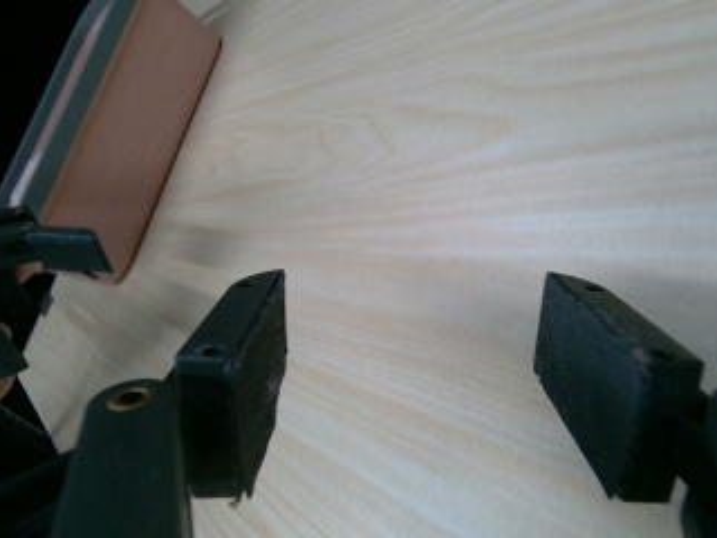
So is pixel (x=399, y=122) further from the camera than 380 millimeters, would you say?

Nope

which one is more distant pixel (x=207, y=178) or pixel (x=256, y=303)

pixel (x=207, y=178)

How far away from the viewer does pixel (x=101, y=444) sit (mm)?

Close to 57 millimeters.

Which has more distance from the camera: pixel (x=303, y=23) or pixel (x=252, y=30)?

The farther one is pixel (x=252, y=30).

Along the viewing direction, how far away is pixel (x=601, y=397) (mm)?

I'd estimate 77 millimeters.

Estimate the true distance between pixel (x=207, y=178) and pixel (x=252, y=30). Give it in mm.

I'd say 139 millimeters.

